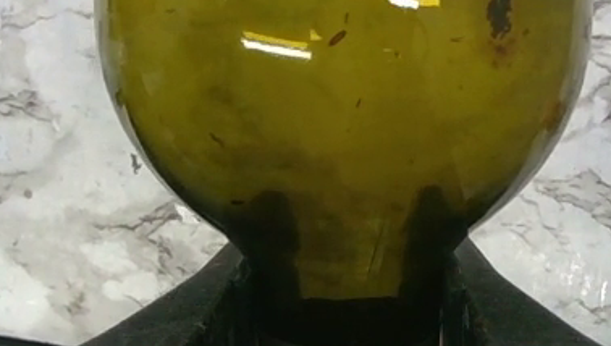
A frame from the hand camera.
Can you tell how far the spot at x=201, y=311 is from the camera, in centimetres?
about 9.5 centimetres
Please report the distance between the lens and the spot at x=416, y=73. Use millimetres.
about 80 millimetres
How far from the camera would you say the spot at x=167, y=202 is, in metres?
about 0.337 metres
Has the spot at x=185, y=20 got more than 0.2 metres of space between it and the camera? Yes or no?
no
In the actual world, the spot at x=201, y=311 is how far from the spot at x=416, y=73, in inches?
about 1.7 inches
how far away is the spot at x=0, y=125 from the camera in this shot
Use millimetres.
about 342 millimetres
